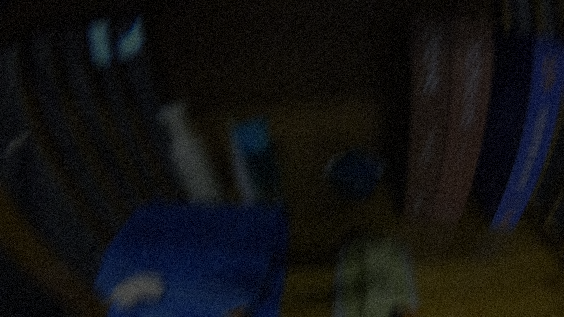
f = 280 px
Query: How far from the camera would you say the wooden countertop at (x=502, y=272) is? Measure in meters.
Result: 0.193
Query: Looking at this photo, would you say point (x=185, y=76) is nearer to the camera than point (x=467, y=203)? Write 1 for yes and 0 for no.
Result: 0
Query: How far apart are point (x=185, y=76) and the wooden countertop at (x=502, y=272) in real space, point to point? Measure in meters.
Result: 0.507
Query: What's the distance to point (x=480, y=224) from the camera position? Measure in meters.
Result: 0.261
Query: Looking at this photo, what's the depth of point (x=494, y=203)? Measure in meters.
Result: 0.249
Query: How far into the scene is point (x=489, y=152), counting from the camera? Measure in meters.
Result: 0.263
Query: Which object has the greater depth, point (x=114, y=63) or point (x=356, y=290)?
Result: point (x=114, y=63)
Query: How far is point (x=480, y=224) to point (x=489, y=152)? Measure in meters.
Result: 0.103
